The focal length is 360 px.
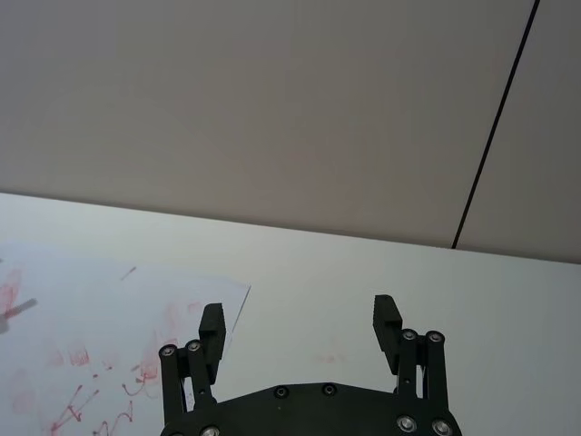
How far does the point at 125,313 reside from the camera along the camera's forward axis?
33.4cm

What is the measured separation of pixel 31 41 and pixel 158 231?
24.6 cm

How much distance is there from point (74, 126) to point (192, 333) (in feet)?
0.995

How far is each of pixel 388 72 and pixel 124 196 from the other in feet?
1.209

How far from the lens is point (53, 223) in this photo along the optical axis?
44.8cm

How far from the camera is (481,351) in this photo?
0.314 meters

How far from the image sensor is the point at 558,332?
33.5 centimetres

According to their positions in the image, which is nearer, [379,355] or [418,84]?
[379,355]

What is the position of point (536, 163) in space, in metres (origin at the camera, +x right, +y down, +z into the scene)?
(0.258, -0.057, 0.369)

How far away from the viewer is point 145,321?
32.8 centimetres

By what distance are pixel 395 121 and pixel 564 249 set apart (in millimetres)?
262

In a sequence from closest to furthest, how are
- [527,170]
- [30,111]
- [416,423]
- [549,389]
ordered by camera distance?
[416,423] → [549,389] → [527,170] → [30,111]

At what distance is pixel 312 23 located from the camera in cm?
33.0

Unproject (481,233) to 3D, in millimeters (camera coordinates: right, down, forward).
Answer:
(232, 19, 429)

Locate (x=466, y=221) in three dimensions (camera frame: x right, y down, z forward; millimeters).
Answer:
(210, 3, 422)

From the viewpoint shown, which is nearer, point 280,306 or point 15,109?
point 280,306

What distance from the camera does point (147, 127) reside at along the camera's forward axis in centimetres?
42.1

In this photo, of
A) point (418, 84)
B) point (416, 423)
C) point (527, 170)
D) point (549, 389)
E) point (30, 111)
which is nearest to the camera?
point (416, 423)

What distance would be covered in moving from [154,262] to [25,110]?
253 mm

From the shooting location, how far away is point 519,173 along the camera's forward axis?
1.243 feet

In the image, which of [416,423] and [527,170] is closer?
[416,423]

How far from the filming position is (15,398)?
0.858ft

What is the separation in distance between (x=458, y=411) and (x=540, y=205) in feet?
0.840
